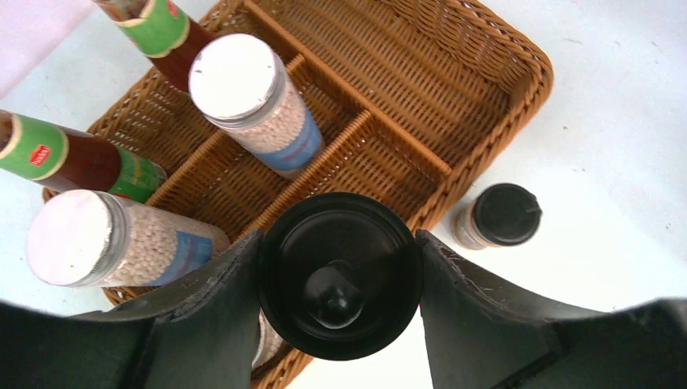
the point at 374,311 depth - 0.12 meters
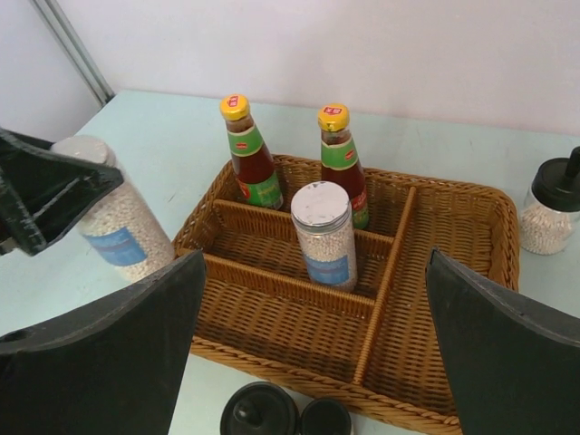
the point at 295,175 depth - 0.58 meters
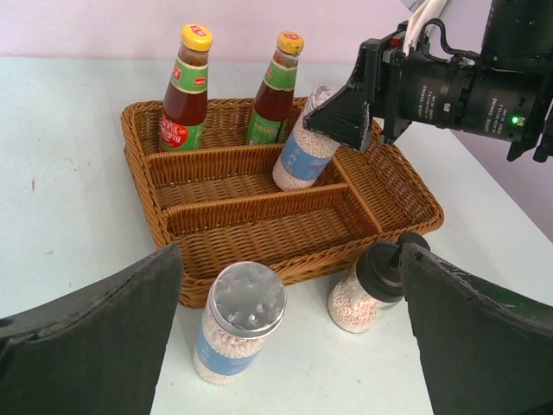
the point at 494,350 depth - 0.08 meters
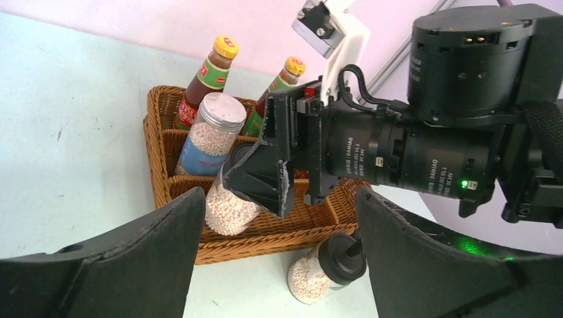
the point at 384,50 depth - 0.86 meters
